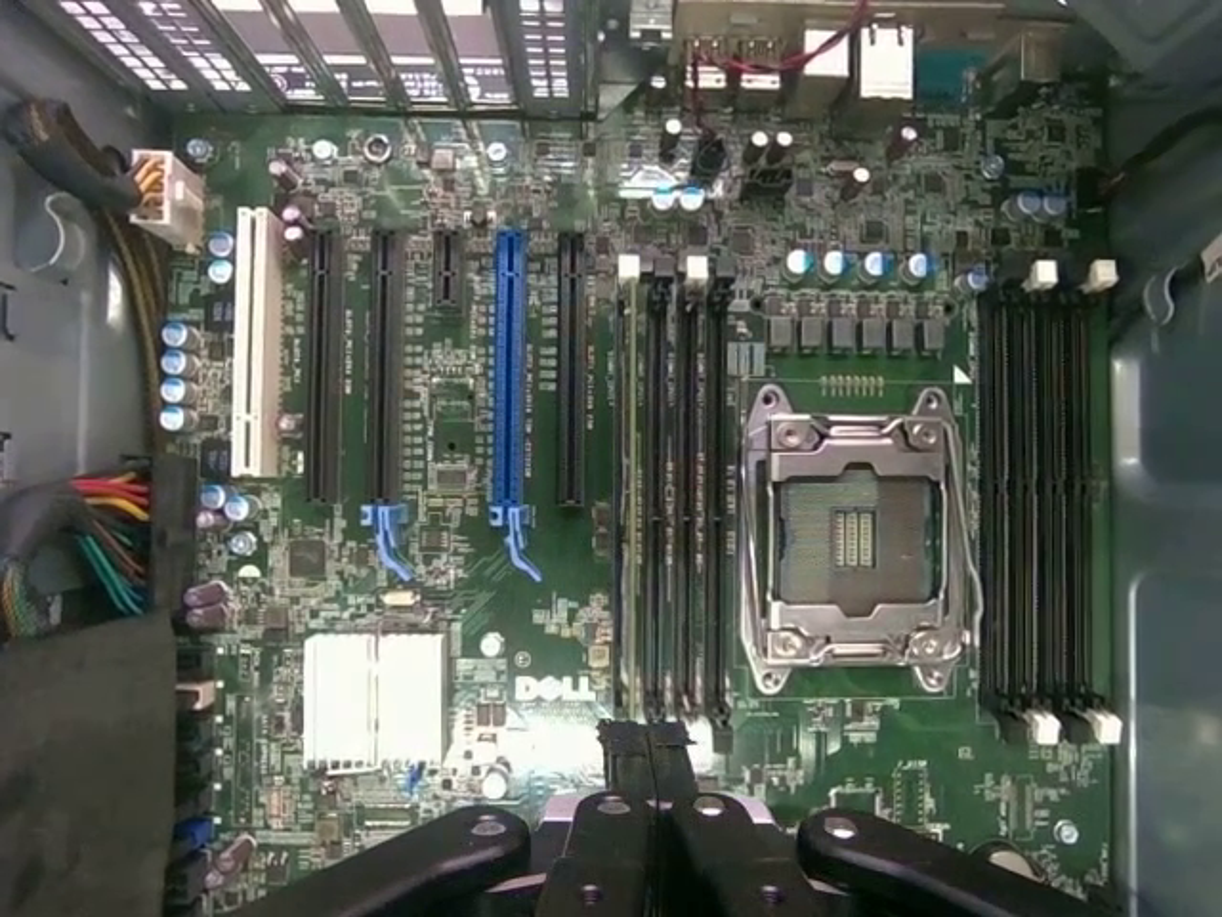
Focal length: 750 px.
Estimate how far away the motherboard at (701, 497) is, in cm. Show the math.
Real size ≈ 30.6 cm
Endpoints: (201, 507), (1106, 489)
Size in pixels = √((1106 − 201)² + (507 − 489)²) = 905 px
Depth = focal length × real size ÷ size in pixels = 750 × 30.6 ÷ 905 = 25.4 cm
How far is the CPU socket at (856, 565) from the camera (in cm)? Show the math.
Real size ≈ 8.3 cm
Endpoints: (856, 417), (856, 663)
Size in pixels = 663 − 417 = 246 px
Depth = focal length × real size ÷ size in pixels = 750 × 8.3 ÷ 246 = 25.3 cm
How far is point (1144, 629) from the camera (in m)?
0.247
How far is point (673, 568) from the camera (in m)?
0.253
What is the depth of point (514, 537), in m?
0.243
